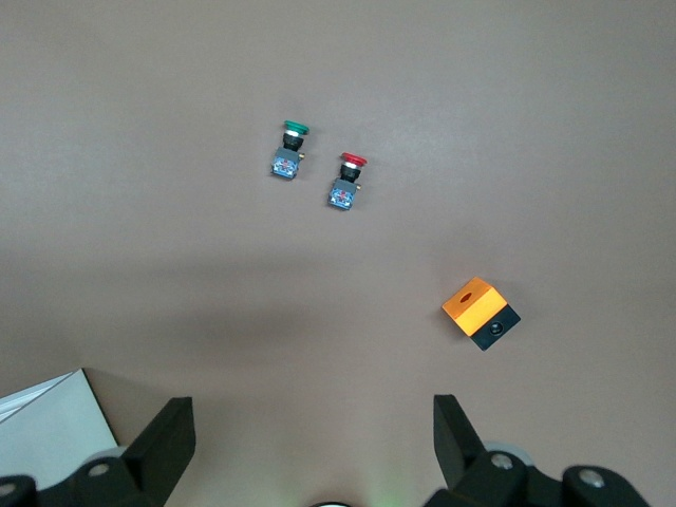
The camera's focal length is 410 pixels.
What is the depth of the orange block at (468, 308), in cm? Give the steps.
Real size ≈ 7.0 cm
Edges: (455, 321), (493, 288)
Size in the image = sqrt((493 - 455)^2 + (321 - 288)^2) = 50 px
Depth = focal length * real size / size in the image = 410 * 7.0 / 50 = 57.4 cm
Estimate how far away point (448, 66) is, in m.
0.593
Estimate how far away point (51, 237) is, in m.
0.629
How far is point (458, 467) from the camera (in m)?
0.119
